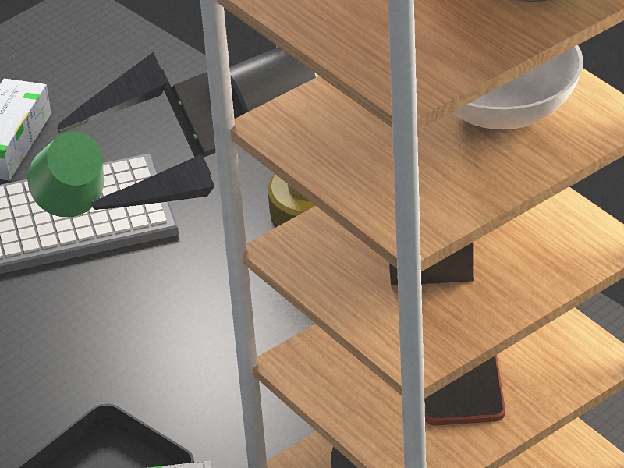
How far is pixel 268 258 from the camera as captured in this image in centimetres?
180.9

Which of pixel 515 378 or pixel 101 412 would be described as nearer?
pixel 515 378

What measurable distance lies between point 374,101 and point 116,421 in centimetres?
62.0

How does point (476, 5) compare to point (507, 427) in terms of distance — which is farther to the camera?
point (507, 427)

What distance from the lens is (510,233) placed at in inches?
71.52

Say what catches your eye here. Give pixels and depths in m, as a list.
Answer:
- cup (67, 175): 1.925 m

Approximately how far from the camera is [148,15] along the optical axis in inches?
156.53

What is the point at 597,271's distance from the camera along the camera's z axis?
1.775 m

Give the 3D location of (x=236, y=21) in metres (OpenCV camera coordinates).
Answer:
(-0.136, -0.384, 3.946)

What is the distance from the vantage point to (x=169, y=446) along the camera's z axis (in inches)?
78.66

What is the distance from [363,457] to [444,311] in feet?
0.499

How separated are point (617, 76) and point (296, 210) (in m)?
1.646

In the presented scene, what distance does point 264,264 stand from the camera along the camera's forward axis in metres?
1.804

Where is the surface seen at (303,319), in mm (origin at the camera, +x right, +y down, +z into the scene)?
(-9, 84, 2152)

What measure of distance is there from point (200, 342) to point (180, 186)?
221 millimetres

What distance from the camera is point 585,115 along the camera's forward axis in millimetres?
1719

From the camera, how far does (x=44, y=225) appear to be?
225.7 centimetres

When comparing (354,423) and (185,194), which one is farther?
(185,194)
